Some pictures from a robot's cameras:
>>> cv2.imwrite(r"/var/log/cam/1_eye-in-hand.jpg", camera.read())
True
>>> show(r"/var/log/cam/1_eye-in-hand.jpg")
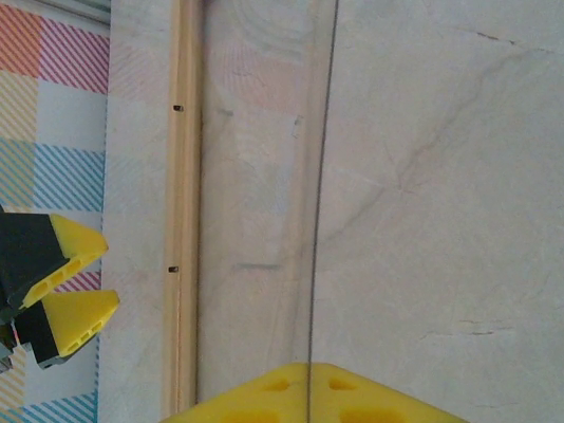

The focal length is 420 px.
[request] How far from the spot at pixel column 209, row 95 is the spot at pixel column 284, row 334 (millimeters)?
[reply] 199
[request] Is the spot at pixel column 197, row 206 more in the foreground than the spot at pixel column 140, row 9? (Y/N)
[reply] Y.
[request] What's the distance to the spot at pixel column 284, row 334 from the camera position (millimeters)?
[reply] 246
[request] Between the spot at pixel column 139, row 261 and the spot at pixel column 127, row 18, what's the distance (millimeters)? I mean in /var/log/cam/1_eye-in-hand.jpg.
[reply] 304
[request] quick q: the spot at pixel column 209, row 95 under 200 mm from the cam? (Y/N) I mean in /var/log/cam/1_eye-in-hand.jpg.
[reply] N.
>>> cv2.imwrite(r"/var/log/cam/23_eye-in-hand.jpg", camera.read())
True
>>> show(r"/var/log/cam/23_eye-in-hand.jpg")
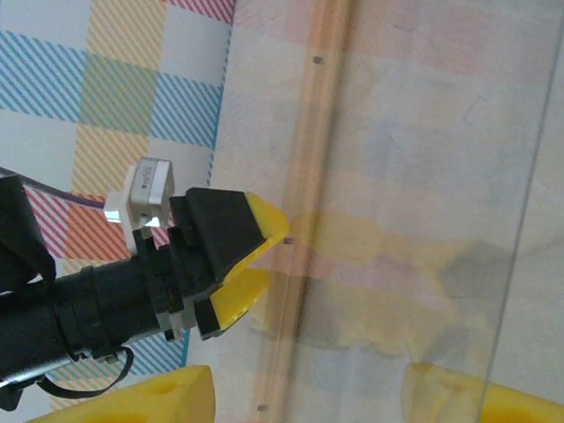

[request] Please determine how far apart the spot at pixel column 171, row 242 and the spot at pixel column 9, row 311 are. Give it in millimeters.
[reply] 105
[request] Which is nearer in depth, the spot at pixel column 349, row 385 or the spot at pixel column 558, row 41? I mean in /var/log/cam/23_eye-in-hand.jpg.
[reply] spot at pixel column 558, row 41
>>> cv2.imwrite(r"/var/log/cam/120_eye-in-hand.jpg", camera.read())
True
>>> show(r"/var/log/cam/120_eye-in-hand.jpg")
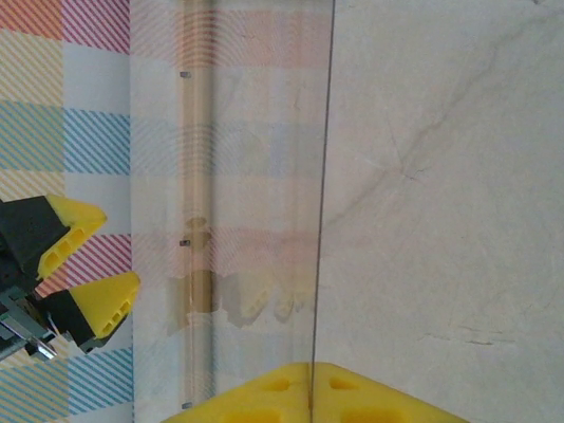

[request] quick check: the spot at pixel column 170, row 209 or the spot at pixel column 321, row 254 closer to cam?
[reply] spot at pixel column 321, row 254
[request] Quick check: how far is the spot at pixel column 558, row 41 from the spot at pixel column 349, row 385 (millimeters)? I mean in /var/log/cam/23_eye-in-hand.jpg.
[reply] 209
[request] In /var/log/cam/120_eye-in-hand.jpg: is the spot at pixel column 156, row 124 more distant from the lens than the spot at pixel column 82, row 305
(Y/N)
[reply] Y.
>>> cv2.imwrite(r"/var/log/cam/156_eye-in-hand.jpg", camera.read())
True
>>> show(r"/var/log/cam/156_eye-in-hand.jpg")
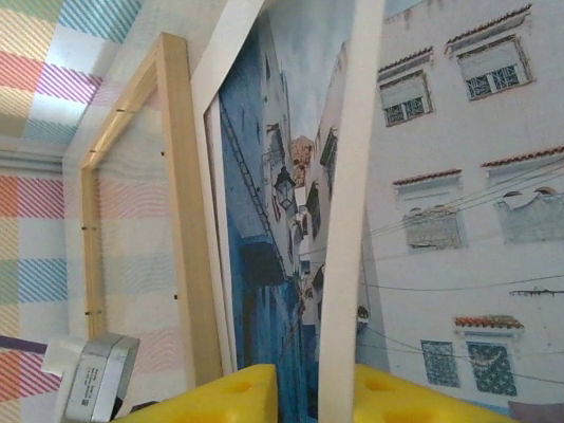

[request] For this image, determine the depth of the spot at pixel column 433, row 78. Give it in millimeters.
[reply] 200
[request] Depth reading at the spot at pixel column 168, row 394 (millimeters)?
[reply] 428
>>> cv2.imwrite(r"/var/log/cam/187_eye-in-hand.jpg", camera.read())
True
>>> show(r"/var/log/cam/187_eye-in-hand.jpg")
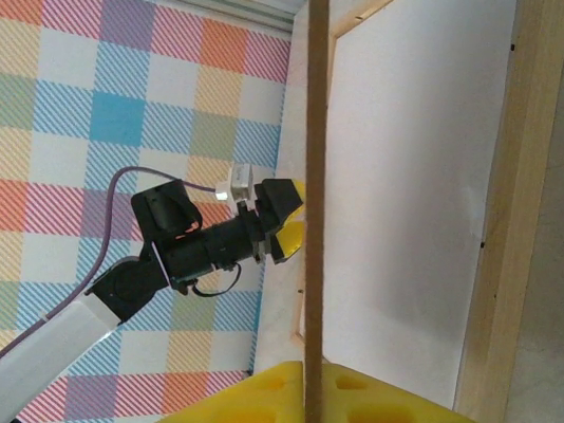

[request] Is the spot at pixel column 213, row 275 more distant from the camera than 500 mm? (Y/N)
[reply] Y.
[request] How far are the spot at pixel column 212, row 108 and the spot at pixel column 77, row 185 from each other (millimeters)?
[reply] 286
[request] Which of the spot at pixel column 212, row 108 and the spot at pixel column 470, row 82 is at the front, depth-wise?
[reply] spot at pixel column 470, row 82
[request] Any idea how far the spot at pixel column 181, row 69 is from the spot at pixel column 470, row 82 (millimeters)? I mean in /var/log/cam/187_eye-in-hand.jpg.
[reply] 596
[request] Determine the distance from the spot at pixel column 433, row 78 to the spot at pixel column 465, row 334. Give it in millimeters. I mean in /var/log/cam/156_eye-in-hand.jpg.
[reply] 121
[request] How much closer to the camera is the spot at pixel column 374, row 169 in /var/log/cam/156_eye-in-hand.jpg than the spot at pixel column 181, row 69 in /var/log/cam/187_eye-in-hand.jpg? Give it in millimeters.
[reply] 575
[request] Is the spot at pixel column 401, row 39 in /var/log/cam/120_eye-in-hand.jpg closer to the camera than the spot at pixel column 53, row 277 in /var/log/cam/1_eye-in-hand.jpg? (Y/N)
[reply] Y.
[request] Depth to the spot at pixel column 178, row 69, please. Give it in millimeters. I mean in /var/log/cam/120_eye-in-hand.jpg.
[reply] 325
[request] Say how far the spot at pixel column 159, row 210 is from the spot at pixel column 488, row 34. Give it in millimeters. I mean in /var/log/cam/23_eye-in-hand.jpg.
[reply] 232
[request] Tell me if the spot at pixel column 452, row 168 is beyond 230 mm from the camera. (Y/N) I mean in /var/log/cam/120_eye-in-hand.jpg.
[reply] N.
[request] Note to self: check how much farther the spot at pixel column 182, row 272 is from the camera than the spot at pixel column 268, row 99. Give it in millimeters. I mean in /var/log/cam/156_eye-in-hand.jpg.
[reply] 51
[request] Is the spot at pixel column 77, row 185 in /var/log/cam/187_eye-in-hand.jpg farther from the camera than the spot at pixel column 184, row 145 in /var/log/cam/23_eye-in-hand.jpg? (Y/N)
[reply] Y.
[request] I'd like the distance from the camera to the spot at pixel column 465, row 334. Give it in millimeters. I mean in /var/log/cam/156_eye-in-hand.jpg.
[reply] 180
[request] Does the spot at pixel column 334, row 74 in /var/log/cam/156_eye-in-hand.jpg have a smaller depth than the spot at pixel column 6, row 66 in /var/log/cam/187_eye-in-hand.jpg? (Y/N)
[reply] Y.
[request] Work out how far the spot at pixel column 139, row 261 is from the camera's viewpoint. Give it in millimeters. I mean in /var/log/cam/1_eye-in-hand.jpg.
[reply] 447
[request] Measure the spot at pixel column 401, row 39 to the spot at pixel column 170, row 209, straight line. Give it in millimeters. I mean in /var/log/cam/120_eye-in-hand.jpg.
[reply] 309
